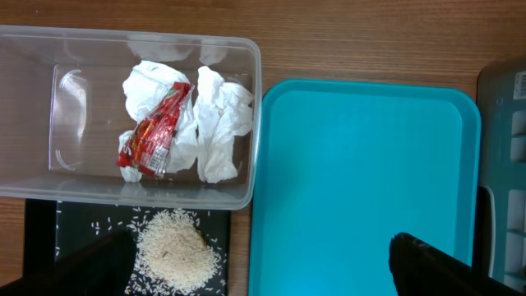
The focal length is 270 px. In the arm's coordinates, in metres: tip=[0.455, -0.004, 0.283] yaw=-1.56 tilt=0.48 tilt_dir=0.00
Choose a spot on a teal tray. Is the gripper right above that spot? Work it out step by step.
Teal tray: at (367, 163)
Where the gripper would land: (261, 176)
Offset right in the image: about 0.150 m
Offset up in the image: about 0.020 m
Image right, in the arm's axes = (cos(yaw), sin(yaw)) = (cos(-1.56), sin(-1.56)) = (0.011, -1.000)
Image up, in the arm's axes = (-sin(yaw), cos(yaw)) = (1.000, 0.011)
Move = offset right * image right + offset up * image up = 0.150 * (0.011, -1.000) + 0.020 * (1.000, 0.011) = (0.022, -0.150) m
Target = tip + move = (0.455, -0.004) + (0.022, -0.150) = (0.477, -0.154) m
Distance to move = sqrt(0.022^2 + (-0.150)^2) = 0.152 m
Lined up (within 0.02 m)? 0.152 >= 0.02, so no
